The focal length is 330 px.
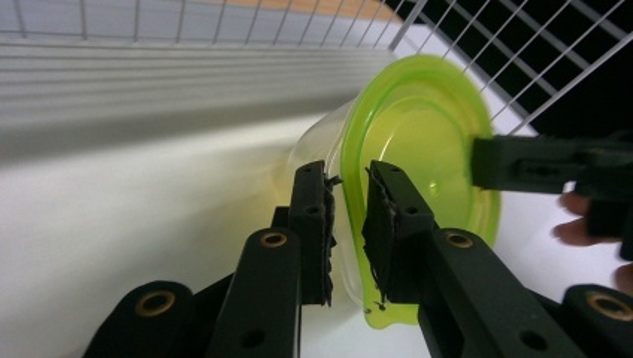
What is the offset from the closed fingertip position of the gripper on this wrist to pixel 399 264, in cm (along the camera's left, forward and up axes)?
(-1.1, -3.4, -1.3)

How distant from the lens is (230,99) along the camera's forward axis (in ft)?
0.660

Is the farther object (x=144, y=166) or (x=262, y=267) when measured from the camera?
(x=144, y=166)

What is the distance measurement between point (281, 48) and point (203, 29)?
0.060 metres

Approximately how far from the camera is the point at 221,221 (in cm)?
15.2

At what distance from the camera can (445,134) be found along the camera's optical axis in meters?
0.158

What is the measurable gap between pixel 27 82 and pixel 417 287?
0.187 metres

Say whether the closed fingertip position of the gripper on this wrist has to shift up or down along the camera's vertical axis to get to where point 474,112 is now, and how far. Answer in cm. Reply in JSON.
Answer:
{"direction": "up", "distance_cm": 4.0}

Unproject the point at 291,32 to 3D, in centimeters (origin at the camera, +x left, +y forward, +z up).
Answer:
(2.2, 28.1, 12.8)

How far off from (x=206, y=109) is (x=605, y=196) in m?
0.196

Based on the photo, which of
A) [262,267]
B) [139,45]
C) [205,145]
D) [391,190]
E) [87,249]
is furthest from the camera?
[139,45]

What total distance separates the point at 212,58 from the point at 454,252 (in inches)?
7.97

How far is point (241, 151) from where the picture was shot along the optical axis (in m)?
0.181

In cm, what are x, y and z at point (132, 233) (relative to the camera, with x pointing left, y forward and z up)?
(7.5, 13.1, -2.2)

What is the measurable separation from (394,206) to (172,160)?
0.120m

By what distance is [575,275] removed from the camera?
28.1 centimetres

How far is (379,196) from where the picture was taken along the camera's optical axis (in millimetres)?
90

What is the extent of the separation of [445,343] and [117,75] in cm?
19.4

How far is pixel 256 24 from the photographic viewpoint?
10.33 inches

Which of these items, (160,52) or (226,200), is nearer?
(226,200)

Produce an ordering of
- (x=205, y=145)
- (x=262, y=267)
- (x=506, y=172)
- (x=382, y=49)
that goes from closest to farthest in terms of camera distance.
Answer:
(x=262, y=267) → (x=506, y=172) → (x=205, y=145) → (x=382, y=49)

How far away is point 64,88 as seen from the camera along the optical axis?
0.510ft

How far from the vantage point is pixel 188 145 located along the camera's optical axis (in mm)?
168

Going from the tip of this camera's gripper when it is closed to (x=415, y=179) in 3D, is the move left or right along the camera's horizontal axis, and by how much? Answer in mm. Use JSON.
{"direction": "right", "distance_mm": 38}

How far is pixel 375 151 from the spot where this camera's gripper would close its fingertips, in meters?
0.034

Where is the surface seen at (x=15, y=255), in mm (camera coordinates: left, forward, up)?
(104, 111, -26)

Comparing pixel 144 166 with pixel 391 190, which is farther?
pixel 144 166
